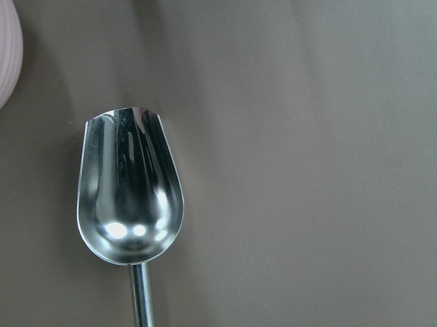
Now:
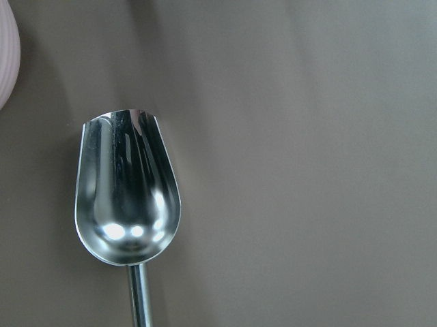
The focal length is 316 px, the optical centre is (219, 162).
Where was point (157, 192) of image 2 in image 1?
[160, 191]
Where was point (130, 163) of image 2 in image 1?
[132, 161]
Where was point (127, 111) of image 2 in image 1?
[130, 109]
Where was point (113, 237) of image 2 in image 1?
[115, 236]
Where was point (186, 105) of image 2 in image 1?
[190, 103]
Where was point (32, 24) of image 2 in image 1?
[34, 21]
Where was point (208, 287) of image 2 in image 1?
[210, 286]
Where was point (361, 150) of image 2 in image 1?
[366, 150]
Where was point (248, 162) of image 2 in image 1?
[252, 161]
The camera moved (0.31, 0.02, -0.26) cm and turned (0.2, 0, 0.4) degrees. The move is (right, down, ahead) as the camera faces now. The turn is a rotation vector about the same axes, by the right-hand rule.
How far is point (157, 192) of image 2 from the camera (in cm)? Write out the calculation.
Match in image 1: (160, 191)
Lens distortion: small
Corrected for the turn = (160, 191) rotated by (-0.2, 0, -0.4) degrees = (160, 193)
Shift in x = 160 - 157 = 3 px, too small to triangulate
Depth by eye: about 30.1 cm
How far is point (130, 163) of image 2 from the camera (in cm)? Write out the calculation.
Match in image 1: (132, 161)
Lens distortion: small
Corrected for the turn = (132, 161) rotated by (-0.2, 0, -0.4) degrees = (132, 163)
Shift in x = 132 - 130 = 2 px, too small to triangulate
Depth by eye: about 30.2 cm
